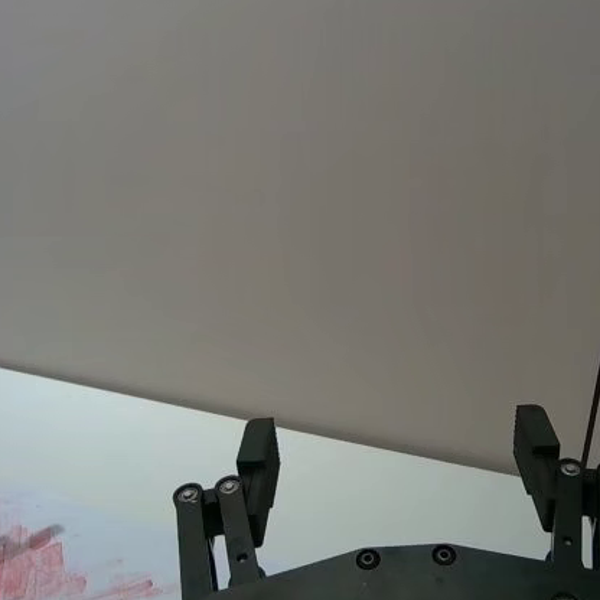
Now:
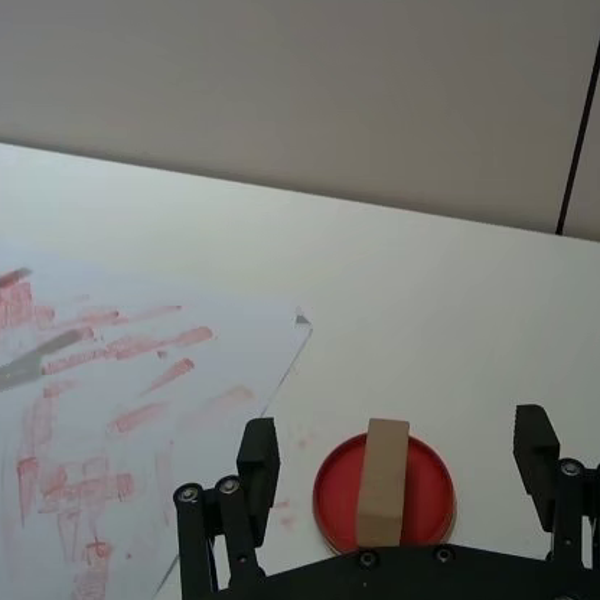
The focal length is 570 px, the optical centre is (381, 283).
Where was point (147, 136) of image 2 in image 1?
[179, 377]
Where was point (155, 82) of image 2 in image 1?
[194, 332]
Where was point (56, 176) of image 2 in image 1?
[85, 414]
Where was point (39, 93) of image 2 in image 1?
[81, 332]
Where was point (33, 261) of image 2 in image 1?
[57, 516]
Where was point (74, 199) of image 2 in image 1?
[101, 442]
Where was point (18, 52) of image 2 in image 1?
[68, 298]
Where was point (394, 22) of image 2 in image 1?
[423, 301]
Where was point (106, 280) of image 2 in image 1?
[130, 540]
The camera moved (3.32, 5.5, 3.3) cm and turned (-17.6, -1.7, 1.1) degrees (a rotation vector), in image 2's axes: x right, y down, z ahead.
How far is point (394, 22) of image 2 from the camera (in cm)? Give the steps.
Match in image 1: (423, 301)
Lens distortion: small
Corrected for the turn = (423, 301) rotated by (17.6, 1.7, -1.1) degrees = (441, 121)
Parallax in y = 121 - 22 = 99 px
Pixels from centre = 121 - 283 = -162 px
Depth = (focal length · move down - pixels from centre · move ahead) / parallax = (570 · 5.5 - (-162) · 3.3) / 99 = (3135 - (-534.6)) / 99 = 3669.6 / 99 = 37.1 cm
